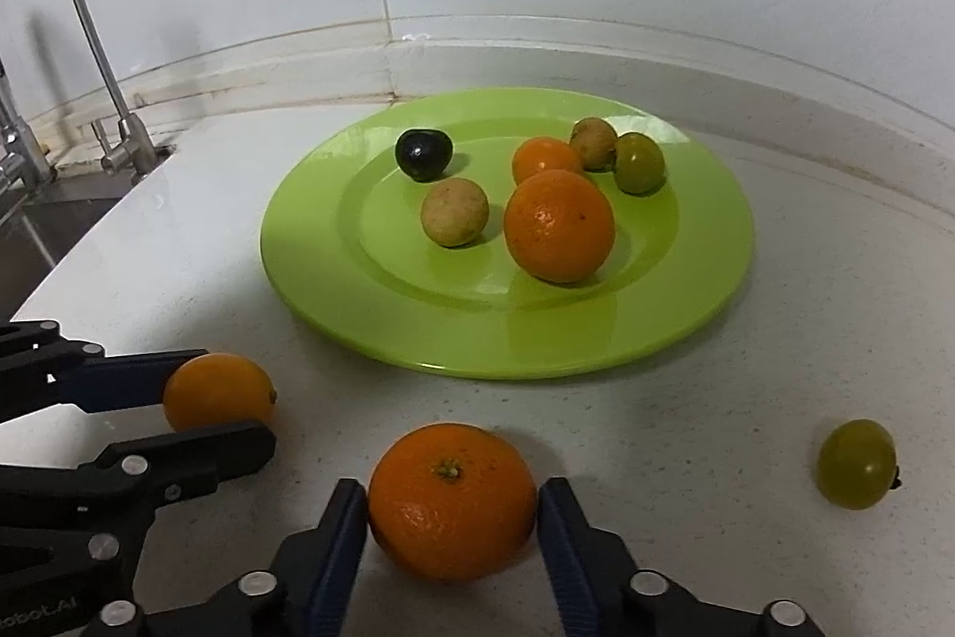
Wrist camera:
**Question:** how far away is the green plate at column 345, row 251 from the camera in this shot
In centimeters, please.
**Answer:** 19.5

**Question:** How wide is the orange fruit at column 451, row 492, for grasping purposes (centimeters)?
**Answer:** 3.8

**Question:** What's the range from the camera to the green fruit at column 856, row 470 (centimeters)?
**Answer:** 10.2

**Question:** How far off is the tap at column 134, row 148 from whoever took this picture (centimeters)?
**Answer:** 32.7

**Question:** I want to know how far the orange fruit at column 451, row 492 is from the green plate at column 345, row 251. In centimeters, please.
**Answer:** 12.6

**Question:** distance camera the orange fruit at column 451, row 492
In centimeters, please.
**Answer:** 10.2

